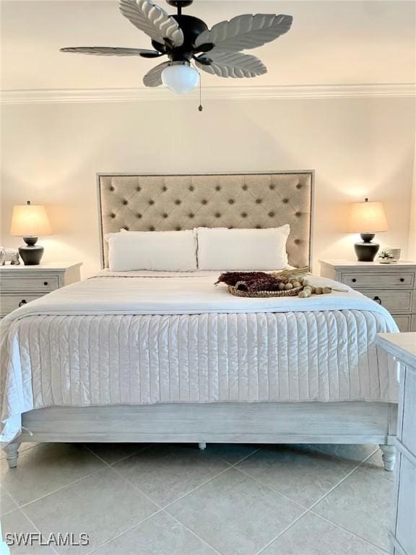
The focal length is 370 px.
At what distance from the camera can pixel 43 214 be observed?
3332 mm

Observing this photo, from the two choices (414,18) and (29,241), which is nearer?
(414,18)

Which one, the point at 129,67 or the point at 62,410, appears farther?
the point at 129,67

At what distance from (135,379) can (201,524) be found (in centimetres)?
62

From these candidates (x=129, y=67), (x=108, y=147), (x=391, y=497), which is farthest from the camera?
(x=108, y=147)

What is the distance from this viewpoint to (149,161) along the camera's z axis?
3.50 meters

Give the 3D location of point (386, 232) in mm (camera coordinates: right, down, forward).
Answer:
(1720, -434, 3561)

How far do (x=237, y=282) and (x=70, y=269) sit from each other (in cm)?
186

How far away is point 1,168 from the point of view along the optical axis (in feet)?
11.6

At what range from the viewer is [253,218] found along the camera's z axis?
3436 mm

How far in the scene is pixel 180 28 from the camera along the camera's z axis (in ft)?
5.27

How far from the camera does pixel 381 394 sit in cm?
162

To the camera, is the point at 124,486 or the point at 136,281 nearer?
the point at 124,486

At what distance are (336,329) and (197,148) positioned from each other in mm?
2434

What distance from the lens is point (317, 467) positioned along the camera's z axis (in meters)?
1.74

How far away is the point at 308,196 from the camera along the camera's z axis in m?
3.41

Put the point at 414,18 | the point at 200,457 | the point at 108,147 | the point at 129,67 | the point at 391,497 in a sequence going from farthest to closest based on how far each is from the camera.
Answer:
the point at 108,147, the point at 129,67, the point at 414,18, the point at 200,457, the point at 391,497

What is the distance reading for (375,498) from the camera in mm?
1534

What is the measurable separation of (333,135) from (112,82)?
2050 millimetres

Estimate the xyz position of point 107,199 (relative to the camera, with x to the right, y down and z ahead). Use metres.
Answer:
(-0.94, -0.73, 3.45)

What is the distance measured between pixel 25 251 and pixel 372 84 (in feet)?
11.3

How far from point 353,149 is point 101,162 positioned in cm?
238

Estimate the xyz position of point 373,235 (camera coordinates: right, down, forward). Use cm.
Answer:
(150, -38, 337)
